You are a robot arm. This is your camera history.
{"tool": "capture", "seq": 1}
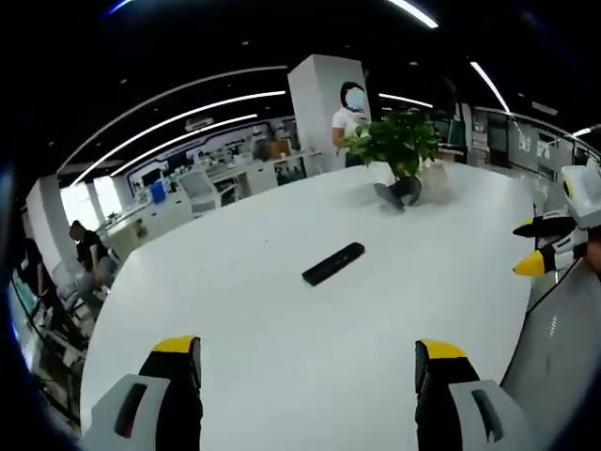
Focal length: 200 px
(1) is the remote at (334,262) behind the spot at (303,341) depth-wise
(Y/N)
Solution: Y
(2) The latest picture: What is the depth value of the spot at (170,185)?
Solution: 2.658 metres
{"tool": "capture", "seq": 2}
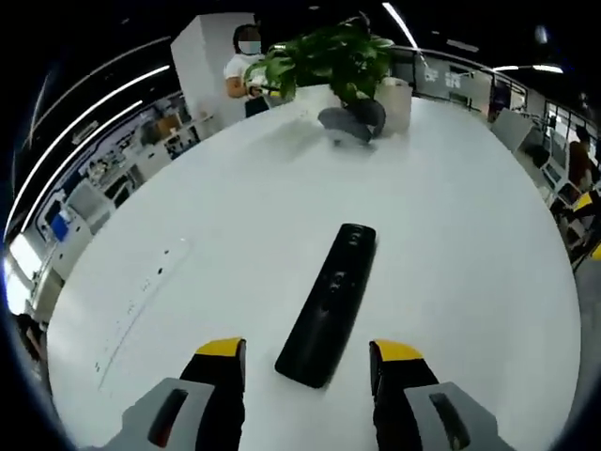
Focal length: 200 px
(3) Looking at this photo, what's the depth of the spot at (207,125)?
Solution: 2.056 metres
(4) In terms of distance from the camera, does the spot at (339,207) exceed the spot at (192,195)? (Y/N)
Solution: N
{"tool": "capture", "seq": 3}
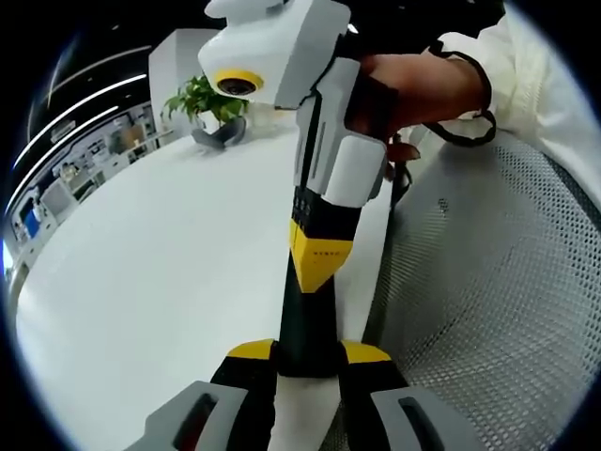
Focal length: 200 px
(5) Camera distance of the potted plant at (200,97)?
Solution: 0.430 metres
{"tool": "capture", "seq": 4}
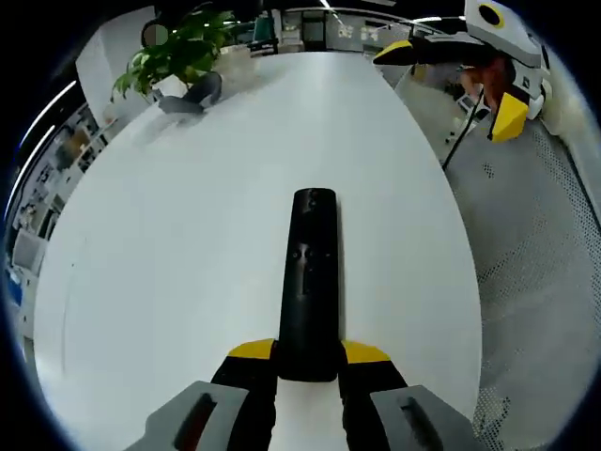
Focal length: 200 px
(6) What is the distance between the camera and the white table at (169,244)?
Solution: 0.168 metres
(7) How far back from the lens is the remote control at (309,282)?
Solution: 0.121 metres
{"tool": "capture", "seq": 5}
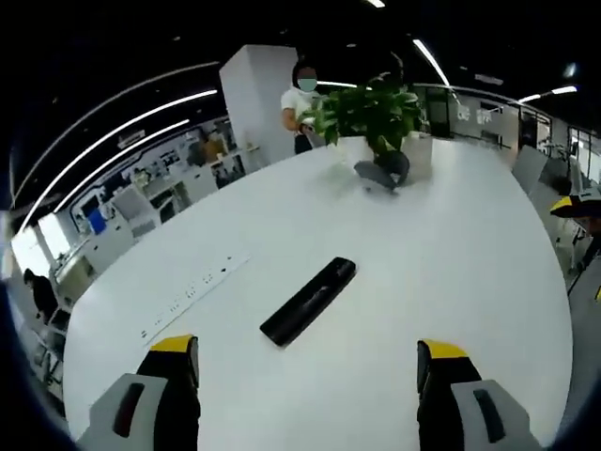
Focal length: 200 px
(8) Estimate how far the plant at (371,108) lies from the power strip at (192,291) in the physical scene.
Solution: 0.590 metres
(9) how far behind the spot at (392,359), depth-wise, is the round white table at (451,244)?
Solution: 0.109 metres
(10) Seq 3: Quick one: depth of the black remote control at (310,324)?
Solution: 0.115 metres
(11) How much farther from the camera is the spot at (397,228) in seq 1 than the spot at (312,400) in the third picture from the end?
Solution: 0.387 metres
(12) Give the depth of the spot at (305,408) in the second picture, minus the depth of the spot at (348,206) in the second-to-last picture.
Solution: -0.074 metres
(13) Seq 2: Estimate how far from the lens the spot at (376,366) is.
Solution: 0.080 metres
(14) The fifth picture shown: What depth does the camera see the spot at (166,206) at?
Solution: 1.449 metres
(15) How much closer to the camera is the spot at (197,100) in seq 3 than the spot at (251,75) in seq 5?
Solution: 1.502 metres
